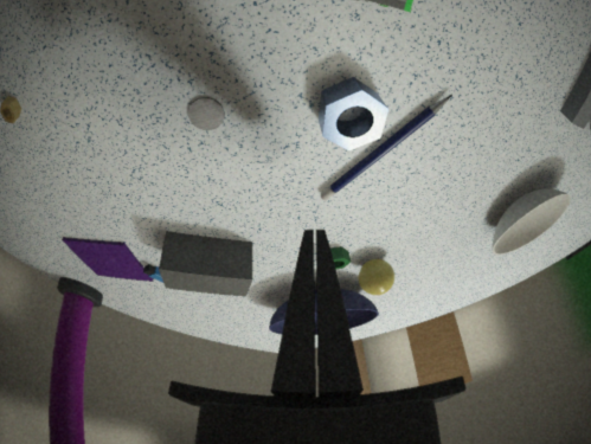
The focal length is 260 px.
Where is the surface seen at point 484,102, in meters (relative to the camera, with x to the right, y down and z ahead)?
(0.125, -0.077, 0.127)

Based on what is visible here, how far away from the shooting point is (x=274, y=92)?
0.123 meters

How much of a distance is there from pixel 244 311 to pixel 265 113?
0.375 m

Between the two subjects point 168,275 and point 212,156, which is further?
point 168,275

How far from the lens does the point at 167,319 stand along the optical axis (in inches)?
18.71

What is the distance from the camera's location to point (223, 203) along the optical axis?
7.55 inches

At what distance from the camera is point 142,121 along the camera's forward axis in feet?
0.414

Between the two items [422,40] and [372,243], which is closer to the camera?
[422,40]

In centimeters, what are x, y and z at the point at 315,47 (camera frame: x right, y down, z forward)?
(0.9, -8.1, 10.3)

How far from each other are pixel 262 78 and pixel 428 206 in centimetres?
18.2

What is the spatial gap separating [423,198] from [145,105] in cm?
21.9

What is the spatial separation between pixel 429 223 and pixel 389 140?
13.3 centimetres

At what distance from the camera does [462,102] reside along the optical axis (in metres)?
0.128

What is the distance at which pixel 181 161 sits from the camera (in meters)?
0.155

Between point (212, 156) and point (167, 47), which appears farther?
point (212, 156)

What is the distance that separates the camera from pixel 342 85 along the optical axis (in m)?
0.116

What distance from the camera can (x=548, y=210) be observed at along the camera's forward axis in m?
0.228
